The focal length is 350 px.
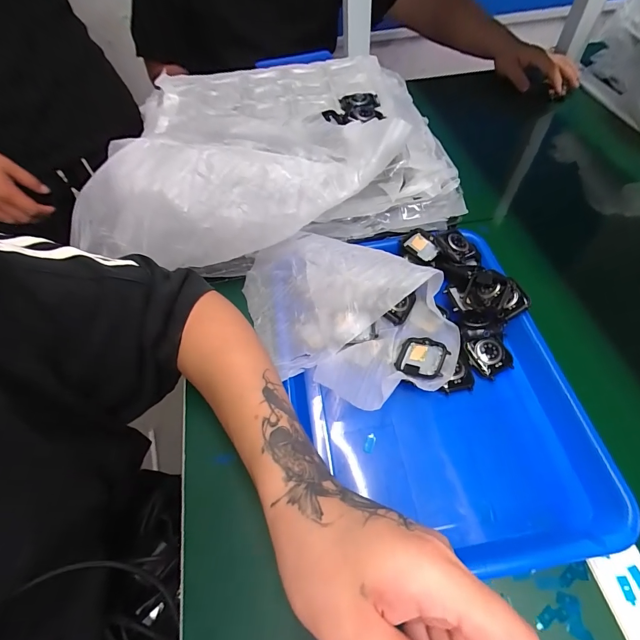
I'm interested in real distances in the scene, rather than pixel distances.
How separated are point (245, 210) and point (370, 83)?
0.27 metres

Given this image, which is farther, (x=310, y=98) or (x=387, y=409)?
(x=310, y=98)

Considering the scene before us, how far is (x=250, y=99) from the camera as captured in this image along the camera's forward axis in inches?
18.23

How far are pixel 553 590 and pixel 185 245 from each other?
0.42 meters

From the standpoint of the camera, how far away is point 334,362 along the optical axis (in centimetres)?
32.0

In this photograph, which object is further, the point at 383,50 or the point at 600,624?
the point at 383,50

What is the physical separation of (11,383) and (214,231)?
199 mm

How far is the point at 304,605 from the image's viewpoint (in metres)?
0.15

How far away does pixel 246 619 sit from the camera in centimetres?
25.0

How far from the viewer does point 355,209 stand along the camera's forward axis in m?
0.40

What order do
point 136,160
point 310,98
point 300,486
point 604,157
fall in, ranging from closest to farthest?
point 300,486 < point 136,160 < point 310,98 < point 604,157

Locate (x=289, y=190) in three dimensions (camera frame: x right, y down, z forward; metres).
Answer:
(-0.028, -0.124, 0.348)

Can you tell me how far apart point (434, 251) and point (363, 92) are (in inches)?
9.13

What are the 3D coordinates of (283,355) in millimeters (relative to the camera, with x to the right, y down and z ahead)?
(-33, 34, 338)

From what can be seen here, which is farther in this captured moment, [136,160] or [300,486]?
[136,160]

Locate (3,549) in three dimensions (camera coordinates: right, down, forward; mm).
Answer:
(-202, 147, 231)

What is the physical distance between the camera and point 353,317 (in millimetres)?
329

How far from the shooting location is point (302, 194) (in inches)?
13.70

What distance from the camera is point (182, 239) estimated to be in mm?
356

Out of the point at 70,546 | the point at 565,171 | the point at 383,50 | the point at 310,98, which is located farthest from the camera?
the point at 383,50

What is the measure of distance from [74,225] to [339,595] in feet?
1.21

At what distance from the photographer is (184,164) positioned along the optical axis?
351mm

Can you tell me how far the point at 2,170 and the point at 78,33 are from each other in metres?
0.31
